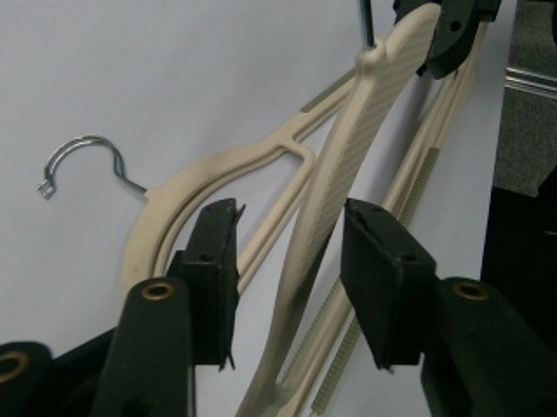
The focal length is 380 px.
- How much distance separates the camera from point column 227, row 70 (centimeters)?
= 27.6
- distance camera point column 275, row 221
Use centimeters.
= 22.0
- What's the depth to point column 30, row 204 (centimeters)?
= 22.3
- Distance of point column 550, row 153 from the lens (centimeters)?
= 103.3
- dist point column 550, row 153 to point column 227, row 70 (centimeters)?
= 106.4
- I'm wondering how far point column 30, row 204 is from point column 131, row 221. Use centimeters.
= 6.7
